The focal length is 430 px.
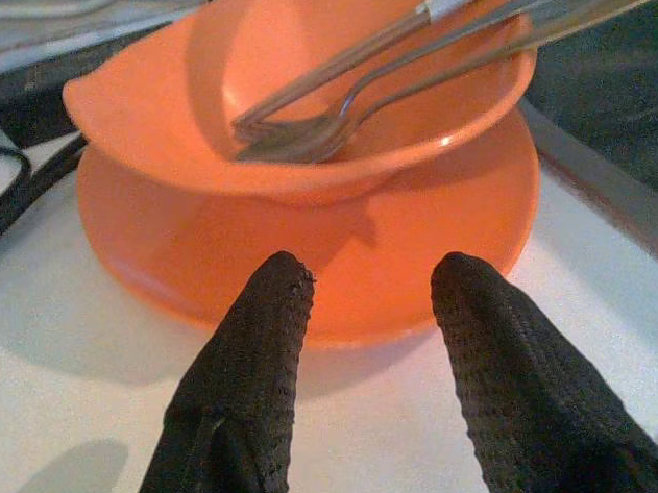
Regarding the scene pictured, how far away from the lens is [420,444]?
13.5cm

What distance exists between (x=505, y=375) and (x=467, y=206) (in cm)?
13.6

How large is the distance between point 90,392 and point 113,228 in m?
0.068

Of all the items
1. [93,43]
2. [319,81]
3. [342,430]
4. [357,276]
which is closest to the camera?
[342,430]

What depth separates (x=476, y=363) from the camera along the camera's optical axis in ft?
0.247

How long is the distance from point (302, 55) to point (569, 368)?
0.216m

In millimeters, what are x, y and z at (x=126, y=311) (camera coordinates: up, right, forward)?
(-28, -87, 181)

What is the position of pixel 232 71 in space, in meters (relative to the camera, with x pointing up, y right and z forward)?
(0.092, -0.051, 0.223)

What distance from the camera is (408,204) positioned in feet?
0.642

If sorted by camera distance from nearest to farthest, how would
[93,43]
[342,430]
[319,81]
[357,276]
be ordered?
[342,430]
[357,276]
[319,81]
[93,43]

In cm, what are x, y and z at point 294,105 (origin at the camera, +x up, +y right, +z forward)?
(7.4, -1.8, 22.3)

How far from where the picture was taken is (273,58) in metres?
0.230

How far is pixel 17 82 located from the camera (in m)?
0.275

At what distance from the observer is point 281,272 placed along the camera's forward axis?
3.48 inches

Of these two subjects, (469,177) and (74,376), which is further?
(469,177)

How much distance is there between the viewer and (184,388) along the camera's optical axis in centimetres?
6.4

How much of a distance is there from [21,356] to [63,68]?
20.3 cm

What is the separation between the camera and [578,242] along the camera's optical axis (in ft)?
0.609

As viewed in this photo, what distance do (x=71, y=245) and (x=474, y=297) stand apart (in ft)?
0.664

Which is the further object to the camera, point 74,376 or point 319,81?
point 319,81

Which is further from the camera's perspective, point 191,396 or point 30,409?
point 30,409

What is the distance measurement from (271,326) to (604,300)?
152 millimetres

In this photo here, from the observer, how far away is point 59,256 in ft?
0.674
